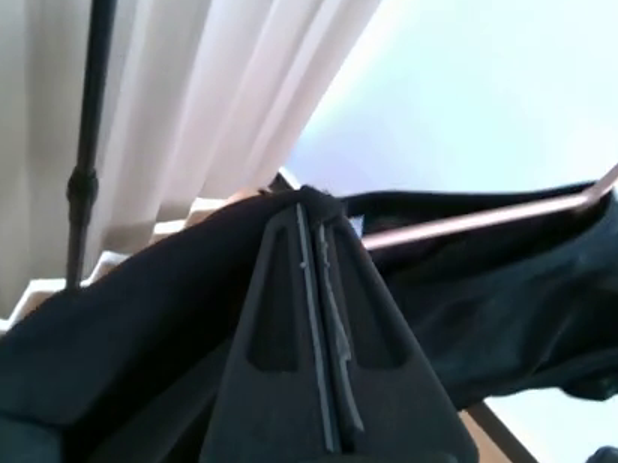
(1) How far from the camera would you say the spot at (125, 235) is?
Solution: 1.155 meters
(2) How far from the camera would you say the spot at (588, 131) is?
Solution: 1.143 meters
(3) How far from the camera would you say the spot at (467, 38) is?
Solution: 1.271 meters
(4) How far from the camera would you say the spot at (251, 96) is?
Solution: 1.074 meters
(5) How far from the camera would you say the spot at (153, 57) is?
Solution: 0.814 meters
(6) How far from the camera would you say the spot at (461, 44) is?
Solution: 1.284 meters
